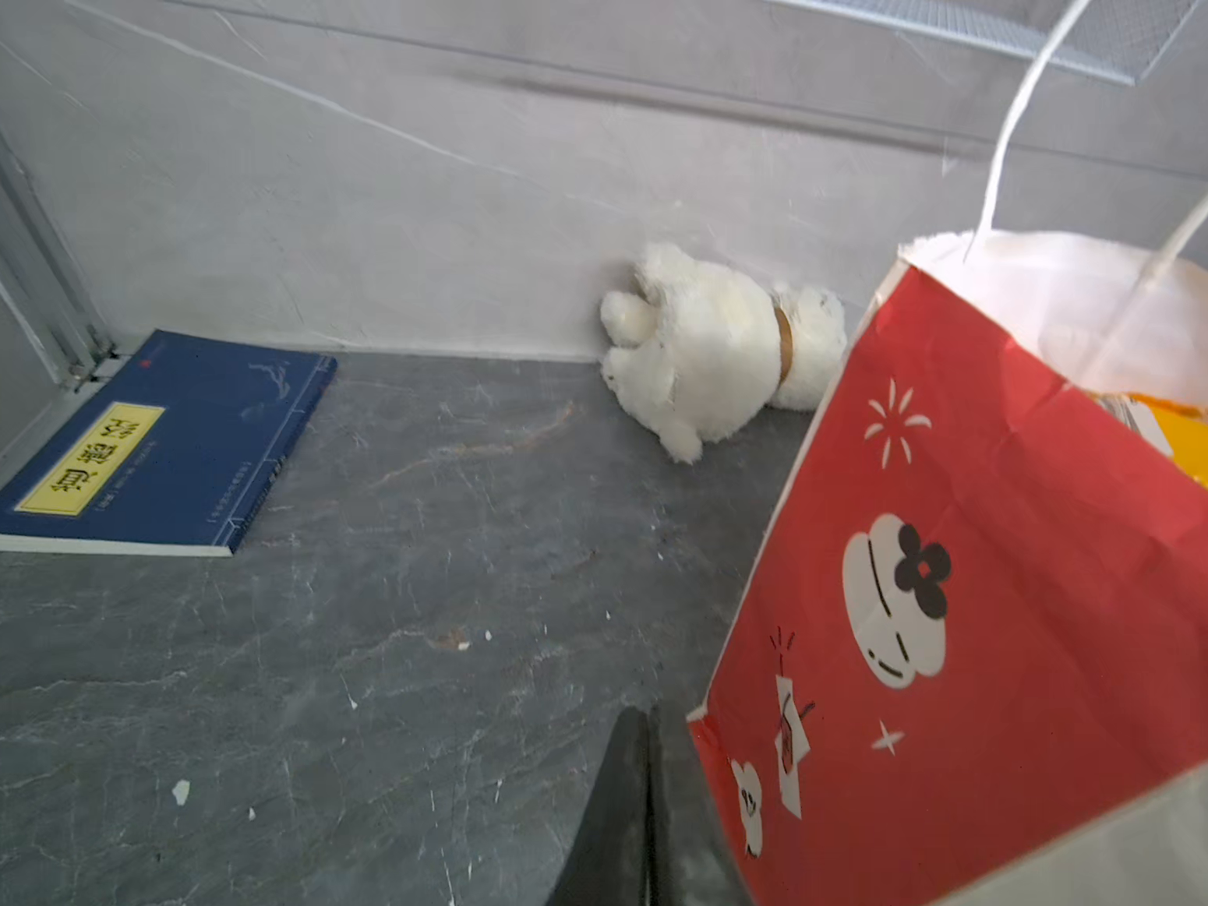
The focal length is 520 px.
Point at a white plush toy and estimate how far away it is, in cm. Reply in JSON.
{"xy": [715, 352], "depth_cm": 39.9}
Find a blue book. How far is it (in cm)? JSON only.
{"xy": [148, 478], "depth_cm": 33.4}
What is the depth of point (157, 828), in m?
0.228
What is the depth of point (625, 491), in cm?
41.0
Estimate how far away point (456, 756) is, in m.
0.266
